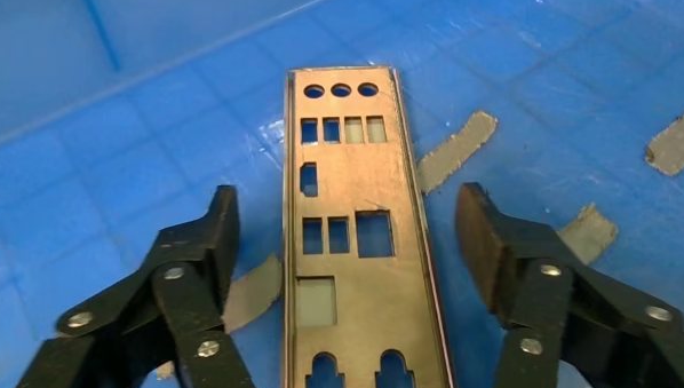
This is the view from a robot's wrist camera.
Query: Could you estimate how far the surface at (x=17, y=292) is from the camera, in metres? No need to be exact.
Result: approx. 0.15 metres
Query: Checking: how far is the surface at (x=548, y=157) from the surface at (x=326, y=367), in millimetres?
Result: approx. 111 millimetres
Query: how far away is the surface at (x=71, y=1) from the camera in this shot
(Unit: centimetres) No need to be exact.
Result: approx. 17 centimetres
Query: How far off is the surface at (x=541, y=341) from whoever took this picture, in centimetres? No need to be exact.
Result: approx. 9 centimetres
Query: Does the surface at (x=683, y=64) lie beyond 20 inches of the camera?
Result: no
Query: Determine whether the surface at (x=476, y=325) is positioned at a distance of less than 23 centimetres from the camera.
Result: yes
